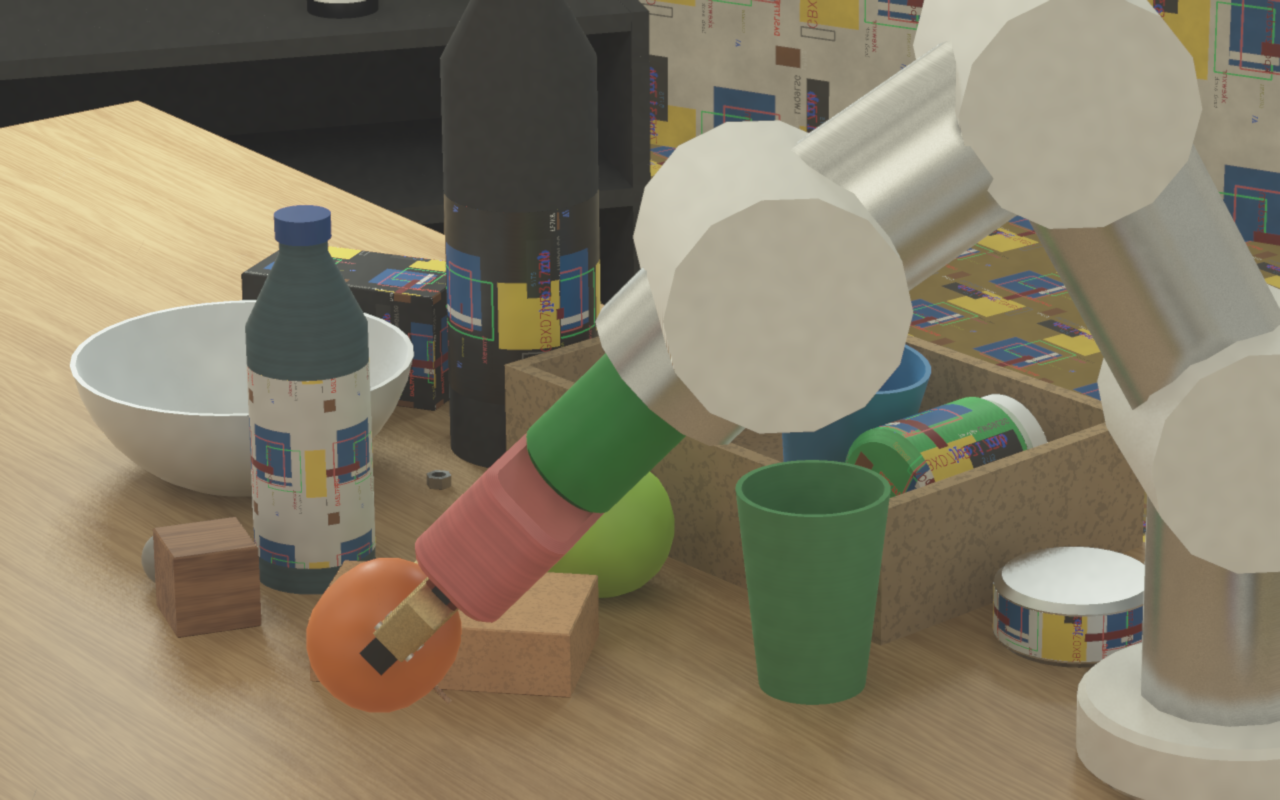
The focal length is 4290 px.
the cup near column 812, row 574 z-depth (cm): 211
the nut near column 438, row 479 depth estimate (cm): 242
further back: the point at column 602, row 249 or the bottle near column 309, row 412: point at column 602, row 249
